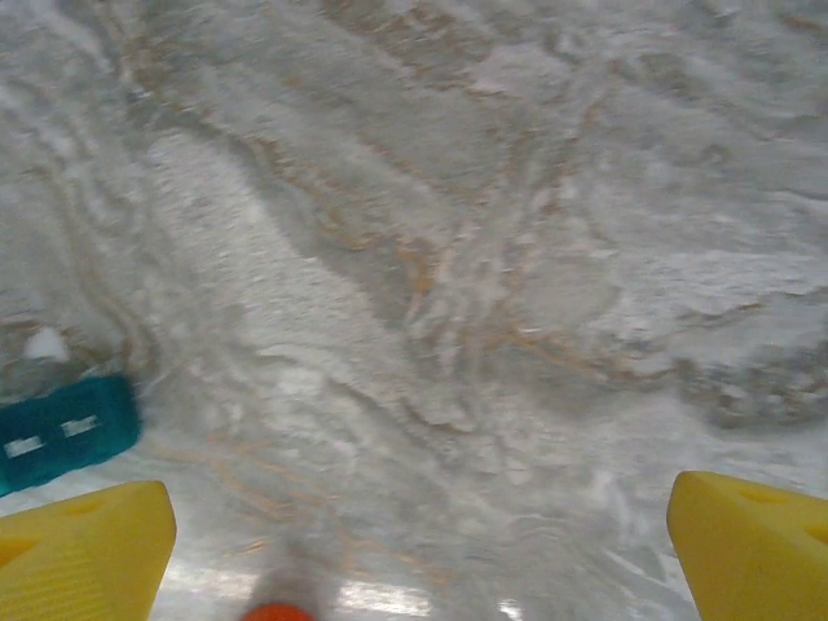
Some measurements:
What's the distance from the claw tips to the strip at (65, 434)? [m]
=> 0.222 m, roughly.
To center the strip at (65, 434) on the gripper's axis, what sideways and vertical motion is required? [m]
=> Shift 0.167 m left and 0.082 m down.
